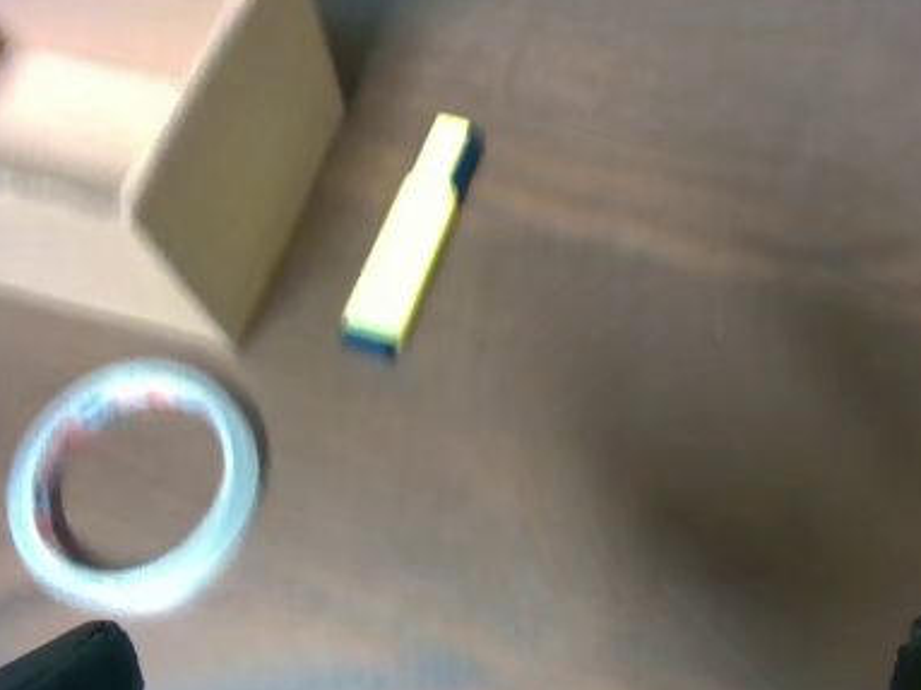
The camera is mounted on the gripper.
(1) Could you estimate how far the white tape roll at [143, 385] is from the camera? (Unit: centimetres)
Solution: 31.9cm.
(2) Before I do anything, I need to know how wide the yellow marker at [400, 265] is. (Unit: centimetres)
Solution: 2.6cm.
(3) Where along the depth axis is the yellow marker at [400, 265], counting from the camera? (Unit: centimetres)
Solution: 32.8cm.
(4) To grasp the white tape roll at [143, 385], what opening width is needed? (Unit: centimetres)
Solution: 10.0cm.
